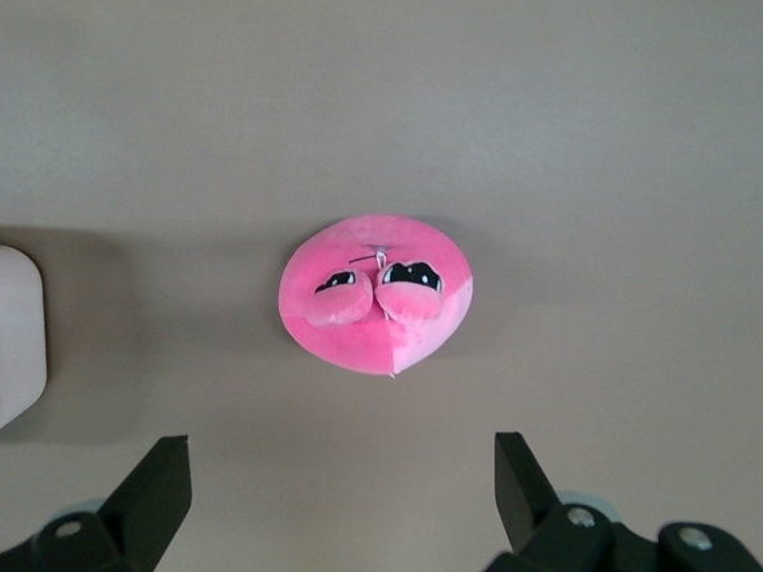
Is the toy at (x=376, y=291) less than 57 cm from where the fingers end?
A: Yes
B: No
A
